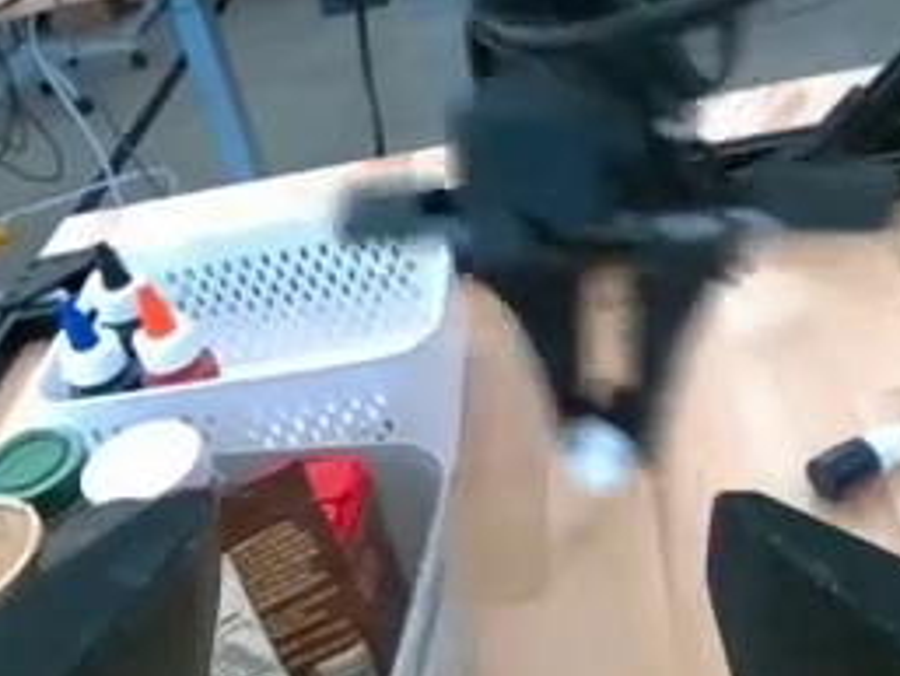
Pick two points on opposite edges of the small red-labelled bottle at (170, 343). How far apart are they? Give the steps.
Actual size: about 4.4 cm
Edge pixels: (153, 290), (184, 383)
Apparent size = sqrt((184 - 153)^2 + (383 - 290)^2) = 98 px
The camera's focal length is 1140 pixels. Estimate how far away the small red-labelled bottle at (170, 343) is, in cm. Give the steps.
Distance = focal length * actual size / apparent size = 1140 * 4.4 / 98 = 51.2 cm
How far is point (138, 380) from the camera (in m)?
0.526
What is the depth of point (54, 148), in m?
3.595
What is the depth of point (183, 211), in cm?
85.3
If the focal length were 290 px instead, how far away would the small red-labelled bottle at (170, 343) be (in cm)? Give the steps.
Distance = focal length * actual size / apparent size = 290 * 4.4 / 98 = 13.0 cm
